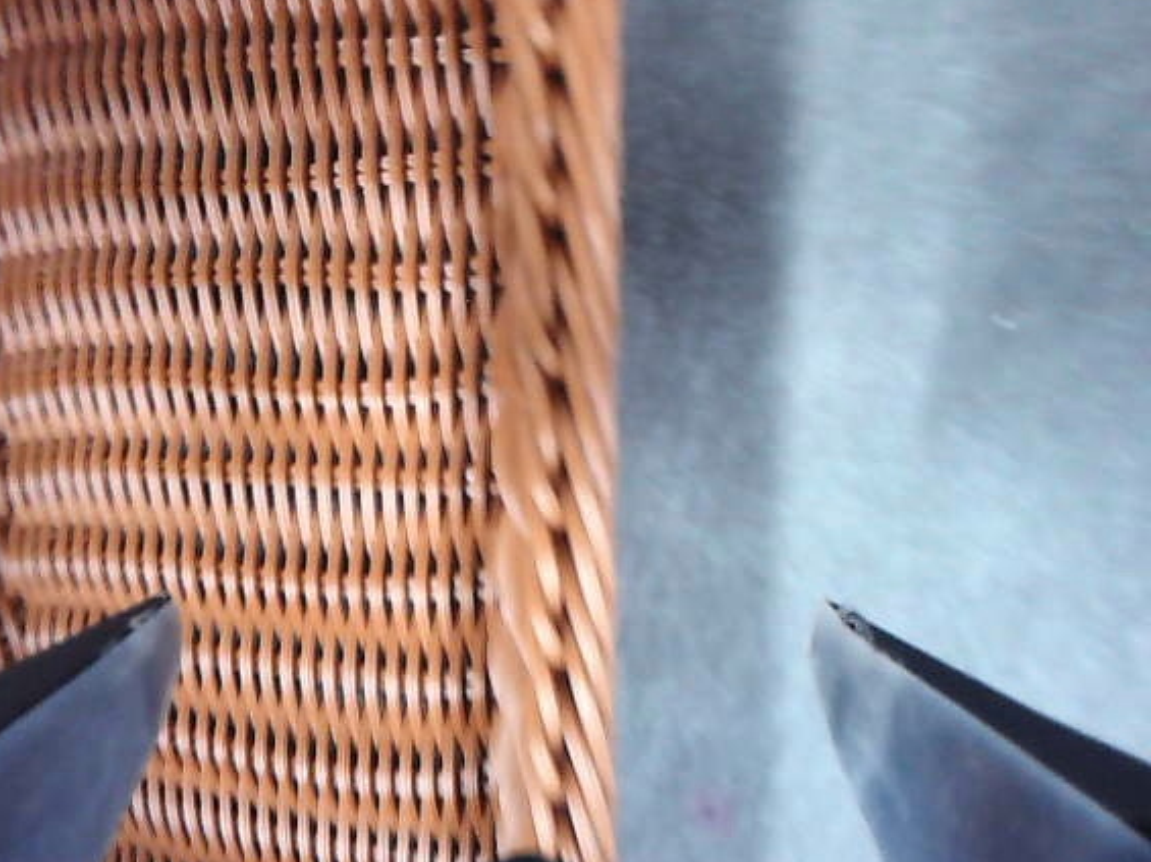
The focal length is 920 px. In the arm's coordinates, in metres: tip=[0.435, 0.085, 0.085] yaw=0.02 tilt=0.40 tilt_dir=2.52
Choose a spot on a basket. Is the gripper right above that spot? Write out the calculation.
Basket: pixel (235, 298)
Where the gripper would land: (617, 522)
Gap right in the picture: about -0.082 m
Gap up in the picture: about 0.048 m
Picture right, in the arm's axes = (cos(yaw), sin(yaw)) = (cos(0.02), sin(0.02)) = (1.000, 0.020)
Picture up, in the arm's axes = (-sin(yaw), cos(yaw)) = (-0.020, 1.000)
Move = gap right * picture right + gap up * picture up = -0.082 * (1.000, 0.020) + 0.048 * (-0.020, 1.000) = (-0.083, 0.046) m
Target = tip + move = (0.435, 0.085) + (-0.083, 0.046) = (0.352, 0.131) m
Distance to move = sqrt((-0.083)^2 + 0.046^2) = 0.095 m
Lined up (within 0.02 m)? 0.095 >= 0.02, so no
